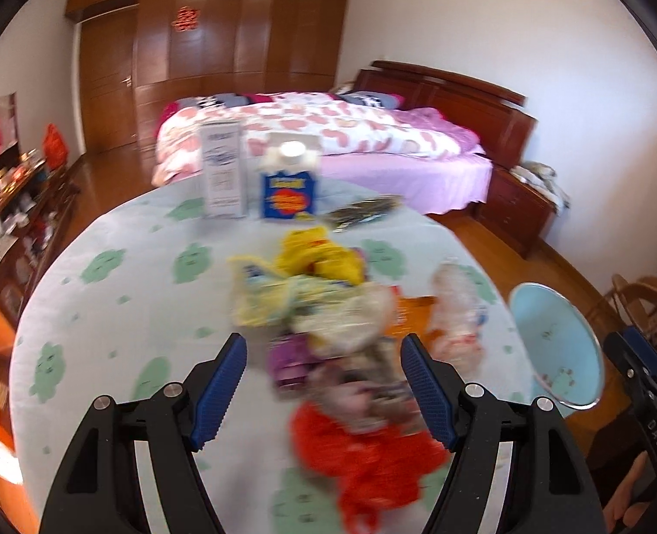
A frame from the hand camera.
### What distance separates pixel (137, 113) from the camera? Use centimetres.
210.2

### How far off is pixel (239, 437) from whoever took this picture? Use centimetres.
14.6

### Is the distance from the camera to pixel (261, 288) smaller than the distance from the camera to pixel (277, 143)? Yes or no?
Yes

### How far does the camera sit from pixel (255, 417)? Use centimetres.
16.0

